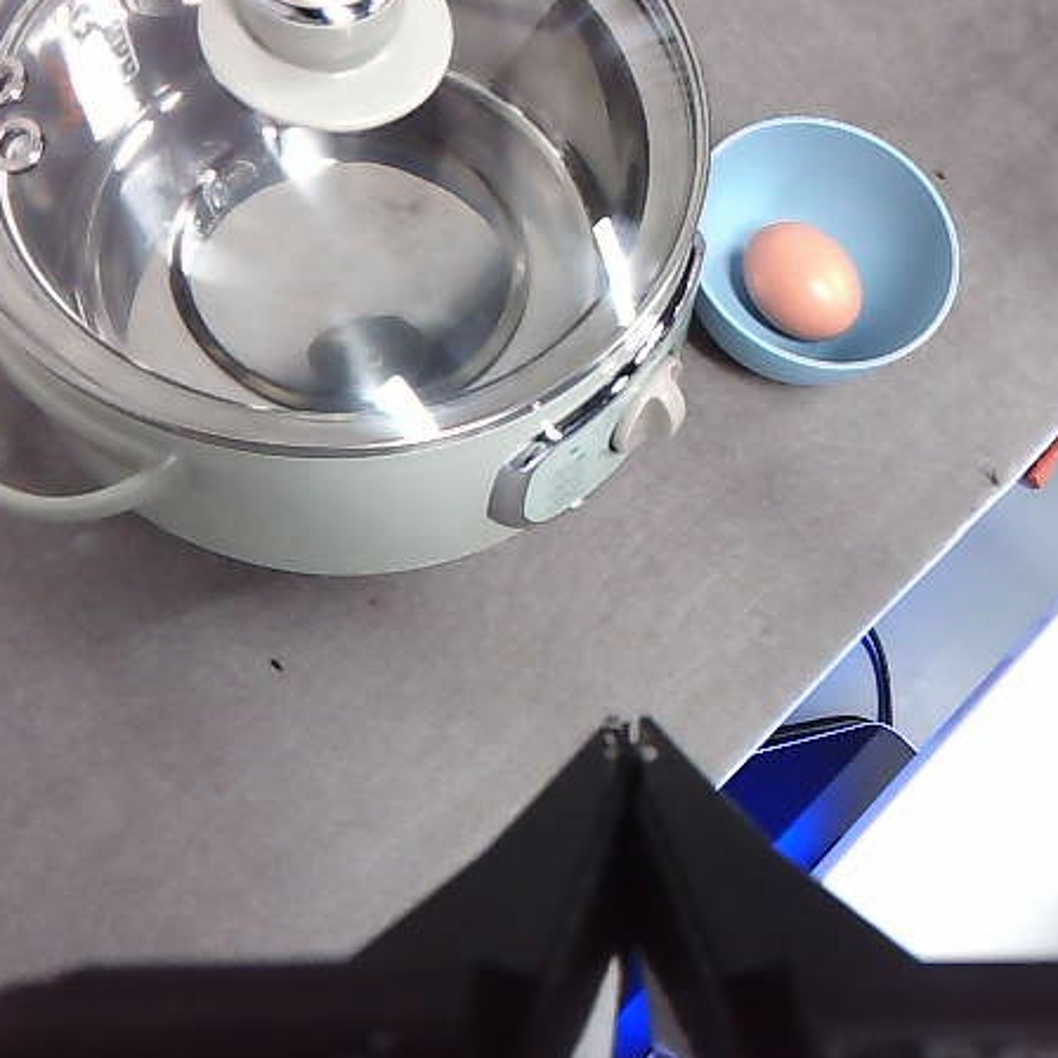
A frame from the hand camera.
### To line the lid up horizontally with the brown egg @ (804,282) in the image, which way should it not slide, left or right?
Left.

### A gripper sweeps horizontally across the image from the left edge to the right edge. Which does it pass first, the brown egg @ (804,282) or the lid?
The lid.

### Scanning the photo from its right edge to its left, does the centre come before or after the bowl @ (818,171)?
After.

